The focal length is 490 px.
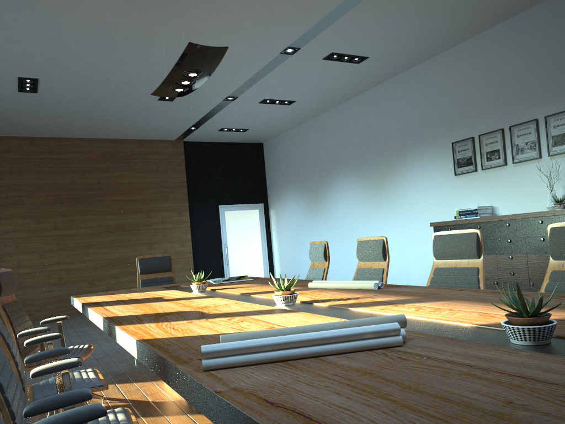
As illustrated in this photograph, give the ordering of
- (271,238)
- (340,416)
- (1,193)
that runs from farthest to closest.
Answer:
(271,238) > (1,193) > (340,416)

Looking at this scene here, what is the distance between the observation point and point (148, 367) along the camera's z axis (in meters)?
1.82

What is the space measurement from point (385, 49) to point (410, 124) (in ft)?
4.60

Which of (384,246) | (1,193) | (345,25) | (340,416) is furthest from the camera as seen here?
(1,193)

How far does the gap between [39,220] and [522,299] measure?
1025 cm

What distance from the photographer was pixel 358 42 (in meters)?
6.53

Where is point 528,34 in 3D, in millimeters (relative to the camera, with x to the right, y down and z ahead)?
(3004, -2438, 5959)

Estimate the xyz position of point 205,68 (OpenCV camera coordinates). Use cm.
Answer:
(-60, -129, 382)

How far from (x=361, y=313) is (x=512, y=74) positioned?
532 centimetres

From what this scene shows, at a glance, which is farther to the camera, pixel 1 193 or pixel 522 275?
pixel 1 193

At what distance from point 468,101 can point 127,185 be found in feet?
23.8

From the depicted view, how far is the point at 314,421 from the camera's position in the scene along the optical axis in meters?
0.93

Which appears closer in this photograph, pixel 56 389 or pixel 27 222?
pixel 56 389

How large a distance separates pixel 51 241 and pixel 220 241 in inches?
146

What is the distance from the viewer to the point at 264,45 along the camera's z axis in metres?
6.37

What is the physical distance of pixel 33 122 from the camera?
29.4 ft

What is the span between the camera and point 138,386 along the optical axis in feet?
13.9

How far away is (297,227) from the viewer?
11259 millimetres

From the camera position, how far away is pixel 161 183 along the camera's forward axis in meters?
11.1

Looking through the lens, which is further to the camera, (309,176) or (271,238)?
(271,238)

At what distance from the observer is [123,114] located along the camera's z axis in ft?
29.2

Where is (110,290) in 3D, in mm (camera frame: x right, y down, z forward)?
(-3693, 1192, 10501)

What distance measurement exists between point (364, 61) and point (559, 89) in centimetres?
271
